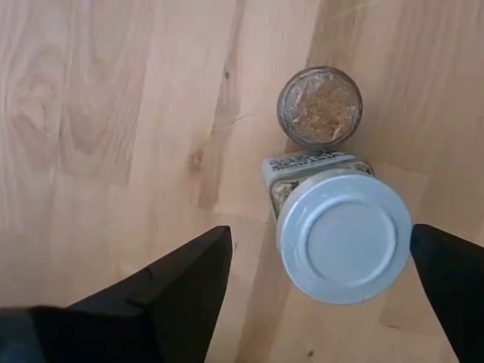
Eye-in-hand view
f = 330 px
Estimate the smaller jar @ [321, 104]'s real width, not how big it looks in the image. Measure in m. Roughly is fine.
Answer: 0.04
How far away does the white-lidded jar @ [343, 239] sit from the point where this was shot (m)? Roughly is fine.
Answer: 0.10
